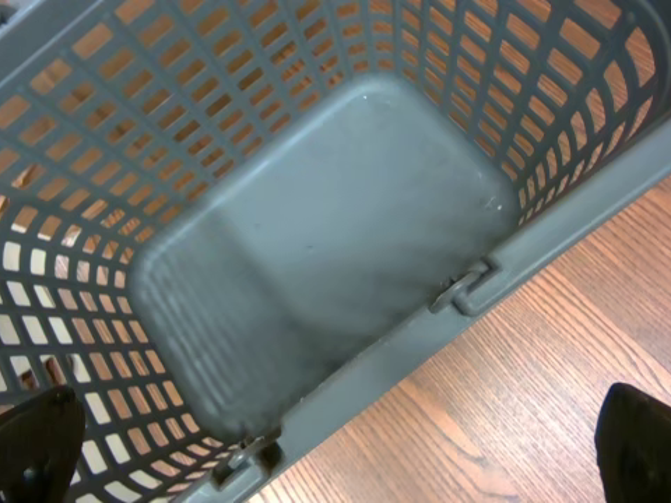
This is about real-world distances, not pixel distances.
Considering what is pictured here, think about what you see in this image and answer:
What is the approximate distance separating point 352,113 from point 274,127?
0.083 m

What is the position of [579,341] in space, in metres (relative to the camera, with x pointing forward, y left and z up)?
(0.400, -0.213, -0.079)

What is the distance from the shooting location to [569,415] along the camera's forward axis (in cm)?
38.8

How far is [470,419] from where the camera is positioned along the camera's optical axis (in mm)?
401

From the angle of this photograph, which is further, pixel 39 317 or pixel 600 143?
pixel 39 317

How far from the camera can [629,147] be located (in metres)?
0.162

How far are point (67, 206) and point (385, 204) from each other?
288 mm

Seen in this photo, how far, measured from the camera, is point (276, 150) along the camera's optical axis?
18.66 inches

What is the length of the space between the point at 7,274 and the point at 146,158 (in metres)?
0.142

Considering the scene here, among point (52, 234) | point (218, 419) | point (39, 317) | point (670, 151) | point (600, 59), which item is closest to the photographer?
point (670, 151)

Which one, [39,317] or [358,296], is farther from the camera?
[358,296]

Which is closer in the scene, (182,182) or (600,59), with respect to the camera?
(600,59)

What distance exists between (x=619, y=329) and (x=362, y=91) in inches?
12.93

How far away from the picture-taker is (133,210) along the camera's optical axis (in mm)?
426

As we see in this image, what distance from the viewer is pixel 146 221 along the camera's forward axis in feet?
1.475

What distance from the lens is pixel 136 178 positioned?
1.348 ft

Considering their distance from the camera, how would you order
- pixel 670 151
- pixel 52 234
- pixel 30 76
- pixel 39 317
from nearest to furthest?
1. pixel 670 151
2. pixel 30 76
3. pixel 39 317
4. pixel 52 234

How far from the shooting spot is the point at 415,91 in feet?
1.494

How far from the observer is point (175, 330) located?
1.533ft

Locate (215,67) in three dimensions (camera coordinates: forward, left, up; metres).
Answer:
(0.358, 0.095, 0.146)

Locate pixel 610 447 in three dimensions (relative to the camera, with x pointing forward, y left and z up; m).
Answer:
(0.087, -0.053, -0.038)

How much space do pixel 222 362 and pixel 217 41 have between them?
29.3cm

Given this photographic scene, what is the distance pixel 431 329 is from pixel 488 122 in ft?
0.903
